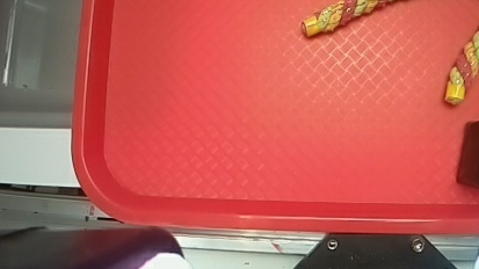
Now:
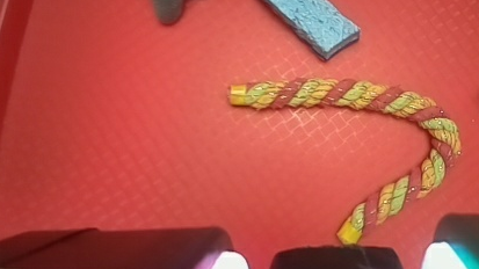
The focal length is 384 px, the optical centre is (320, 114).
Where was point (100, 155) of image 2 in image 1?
[191, 83]
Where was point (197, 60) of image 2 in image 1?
out of view
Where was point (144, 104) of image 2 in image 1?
[220, 36]
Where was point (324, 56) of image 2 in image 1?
out of view
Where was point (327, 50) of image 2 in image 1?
out of view
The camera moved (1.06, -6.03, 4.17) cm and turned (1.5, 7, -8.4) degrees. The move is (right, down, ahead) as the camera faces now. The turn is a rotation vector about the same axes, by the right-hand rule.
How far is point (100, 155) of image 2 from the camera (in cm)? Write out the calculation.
Match in image 1: (191, 83)
Lens distortion: too large to triangulate
Depth ≈ 24.2 cm
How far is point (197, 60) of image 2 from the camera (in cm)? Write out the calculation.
Match in image 1: out of view, so can't triangulate
Depth ≈ 25.6 cm
